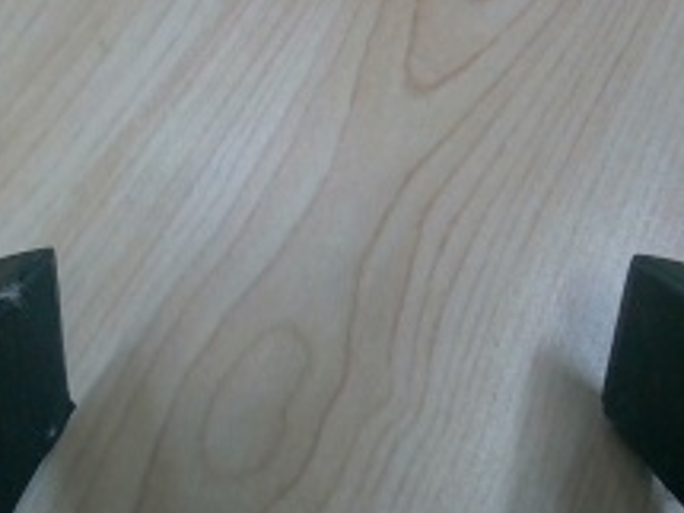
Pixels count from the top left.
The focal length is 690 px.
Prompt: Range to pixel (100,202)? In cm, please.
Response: About 11.9 centimeters.

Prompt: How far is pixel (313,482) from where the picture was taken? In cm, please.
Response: About 9.9 centimeters.

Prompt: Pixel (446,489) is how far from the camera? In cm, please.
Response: About 10.0 centimeters.

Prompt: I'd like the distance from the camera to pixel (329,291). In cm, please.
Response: About 11.4 centimeters.

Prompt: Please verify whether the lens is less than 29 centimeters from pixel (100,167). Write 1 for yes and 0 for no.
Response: 1

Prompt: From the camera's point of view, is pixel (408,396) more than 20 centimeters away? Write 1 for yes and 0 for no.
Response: 0

